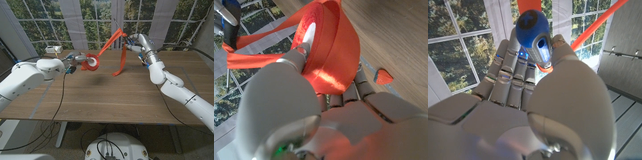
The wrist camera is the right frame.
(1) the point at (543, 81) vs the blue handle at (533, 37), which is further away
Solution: the blue handle at (533, 37)
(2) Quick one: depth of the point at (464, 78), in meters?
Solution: 0.410 meters
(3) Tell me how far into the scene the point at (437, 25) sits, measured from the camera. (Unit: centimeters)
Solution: 31.2 centimeters
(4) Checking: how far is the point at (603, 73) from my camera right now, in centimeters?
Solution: 202.7 centimeters
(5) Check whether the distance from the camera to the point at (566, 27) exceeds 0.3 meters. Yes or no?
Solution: yes
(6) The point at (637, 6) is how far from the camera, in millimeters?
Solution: 1419 millimeters
